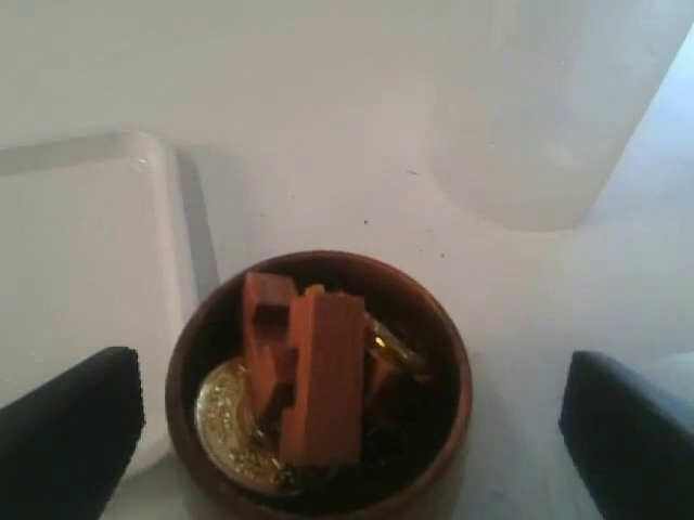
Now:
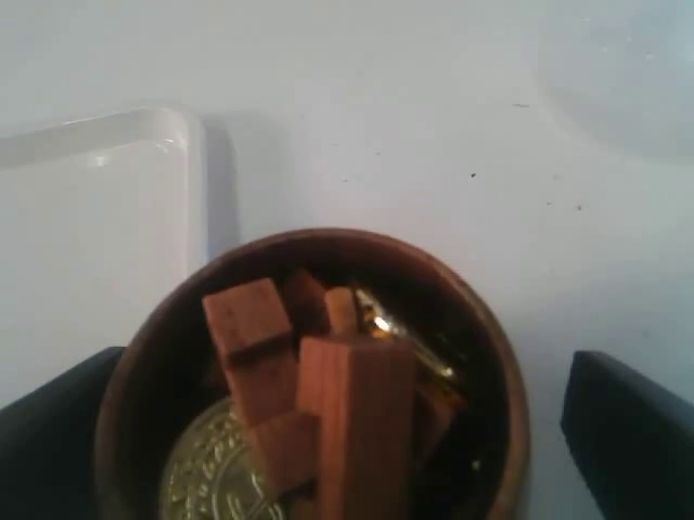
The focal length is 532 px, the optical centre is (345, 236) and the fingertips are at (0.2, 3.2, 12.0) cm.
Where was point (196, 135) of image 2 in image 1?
[171, 161]
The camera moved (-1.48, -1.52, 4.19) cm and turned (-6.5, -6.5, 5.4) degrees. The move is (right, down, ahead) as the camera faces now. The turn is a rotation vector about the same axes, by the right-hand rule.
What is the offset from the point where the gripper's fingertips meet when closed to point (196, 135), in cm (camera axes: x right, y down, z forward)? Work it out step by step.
In image 1: (171, 161)
Lens distortion: too large to triangulate
Estimated depth ≈ 23.3 cm
Right of the camera = (x - centre x) * depth / focal length = (196 - 345) * 23.3 / 532 = -6.5 cm
Down from the camera = (y - centre y) * depth / focal length = (135 - 236) * 23.3 / 532 = -4.4 cm
Offset = (right, down, depth) - fingertips = (-6.5, -4.4, 23.3) - (0.2, 3.2, 12.0) = (-6.7, -7.6, 11.3) cm
Is that point where the fingertips would close? no
